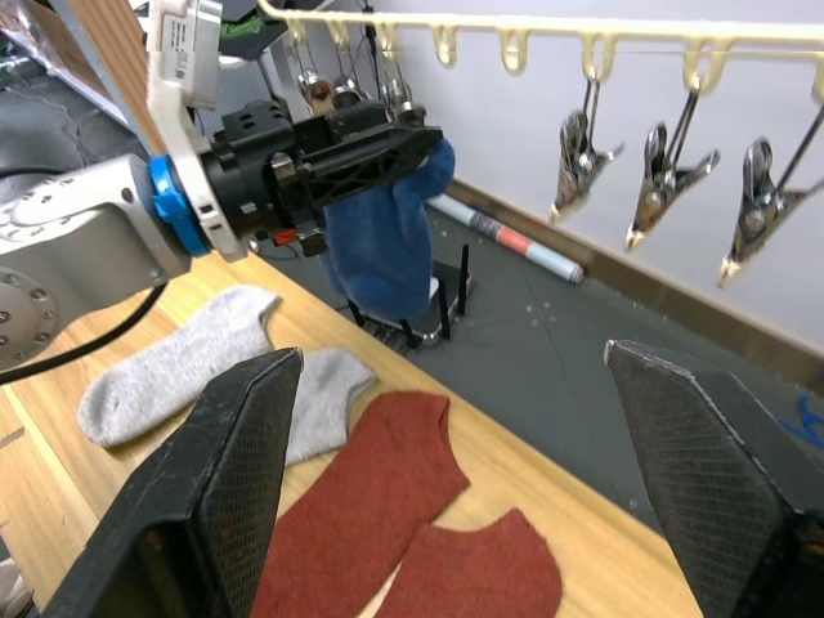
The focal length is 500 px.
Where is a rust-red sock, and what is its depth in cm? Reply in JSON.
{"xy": [344, 534], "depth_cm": 32.7}
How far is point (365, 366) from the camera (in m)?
0.404
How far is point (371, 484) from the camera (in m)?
0.347
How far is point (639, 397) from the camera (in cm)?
9.3
